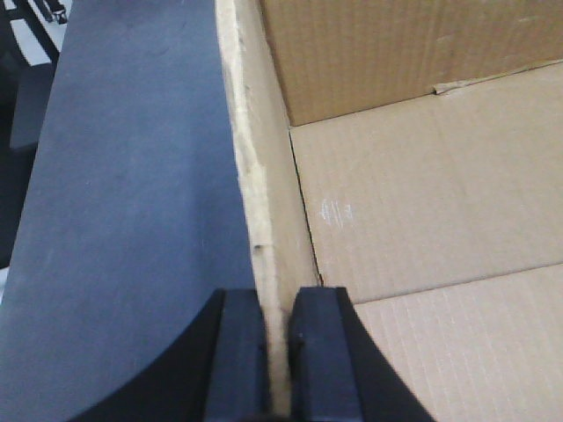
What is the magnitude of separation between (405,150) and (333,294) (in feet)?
0.80

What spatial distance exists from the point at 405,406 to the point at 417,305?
220 millimetres

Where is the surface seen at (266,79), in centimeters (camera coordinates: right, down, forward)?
(-0.2, -5.5, 21.1)

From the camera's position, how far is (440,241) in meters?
0.28

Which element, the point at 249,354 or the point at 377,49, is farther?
the point at 377,49

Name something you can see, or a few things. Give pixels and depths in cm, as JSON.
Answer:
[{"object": "conveyor", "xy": [133, 221], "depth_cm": 52.2}, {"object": "carton", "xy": [422, 221], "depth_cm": 29.0}]

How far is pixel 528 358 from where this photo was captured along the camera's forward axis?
24.9cm

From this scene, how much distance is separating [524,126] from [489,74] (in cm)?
4.5

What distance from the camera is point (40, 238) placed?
0.54 meters

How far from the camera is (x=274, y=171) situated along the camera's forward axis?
0.450ft

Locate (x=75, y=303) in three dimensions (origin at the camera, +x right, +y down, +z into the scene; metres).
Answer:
(-0.211, 0.122, 0.472)

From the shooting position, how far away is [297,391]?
7.7 centimetres

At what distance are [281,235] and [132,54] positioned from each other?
2.331 ft

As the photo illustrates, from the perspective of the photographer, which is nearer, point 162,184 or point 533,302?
point 533,302

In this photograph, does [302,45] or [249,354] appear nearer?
[249,354]

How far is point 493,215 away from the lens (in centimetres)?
29.0

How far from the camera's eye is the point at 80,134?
64.5 centimetres

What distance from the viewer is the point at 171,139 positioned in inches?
23.17
